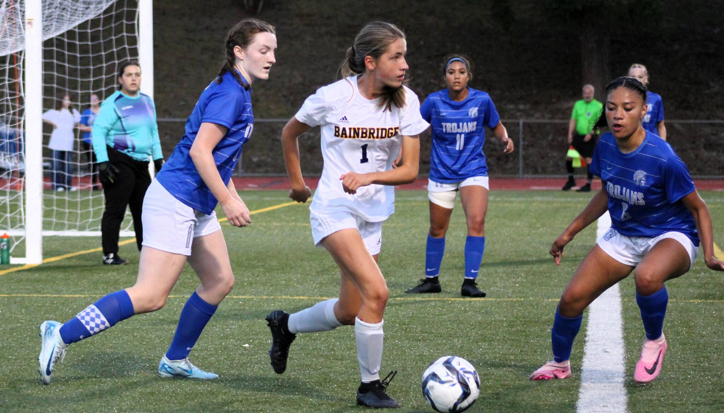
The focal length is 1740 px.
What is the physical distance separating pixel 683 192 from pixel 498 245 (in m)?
12.0

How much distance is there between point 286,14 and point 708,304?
53.9 meters

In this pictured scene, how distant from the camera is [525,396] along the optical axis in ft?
26.7

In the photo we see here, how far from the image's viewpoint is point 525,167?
4947 cm

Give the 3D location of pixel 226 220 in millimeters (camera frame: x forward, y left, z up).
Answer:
(26766, 2081, -220)

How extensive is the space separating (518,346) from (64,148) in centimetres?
2683

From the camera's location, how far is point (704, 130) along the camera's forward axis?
50.1 metres

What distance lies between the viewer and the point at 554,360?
8812mm

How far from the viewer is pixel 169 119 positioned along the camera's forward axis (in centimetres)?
4734

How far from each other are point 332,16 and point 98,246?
45.3 metres

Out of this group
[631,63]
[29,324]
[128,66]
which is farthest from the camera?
[631,63]

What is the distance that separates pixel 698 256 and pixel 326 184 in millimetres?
11389

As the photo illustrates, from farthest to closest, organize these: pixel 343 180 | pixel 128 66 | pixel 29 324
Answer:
pixel 128 66 > pixel 29 324 > pixel 343 180

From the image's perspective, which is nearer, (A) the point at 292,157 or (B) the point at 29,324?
(A) the point at 292,157

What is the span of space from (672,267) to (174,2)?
6101 centimetres

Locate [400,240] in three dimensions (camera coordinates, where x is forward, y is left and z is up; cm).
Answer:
(2148, -47, -42)

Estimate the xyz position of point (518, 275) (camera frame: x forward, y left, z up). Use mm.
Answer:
(15898, -1427, -628)

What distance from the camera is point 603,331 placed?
36.3ft

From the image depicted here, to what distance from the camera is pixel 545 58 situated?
59312 millimetres

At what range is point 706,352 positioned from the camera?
9883 millimetres

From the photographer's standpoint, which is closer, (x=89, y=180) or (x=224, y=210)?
(x=224, y=210)

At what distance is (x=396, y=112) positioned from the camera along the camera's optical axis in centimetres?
800

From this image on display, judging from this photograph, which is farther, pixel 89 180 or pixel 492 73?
pixel 492 73
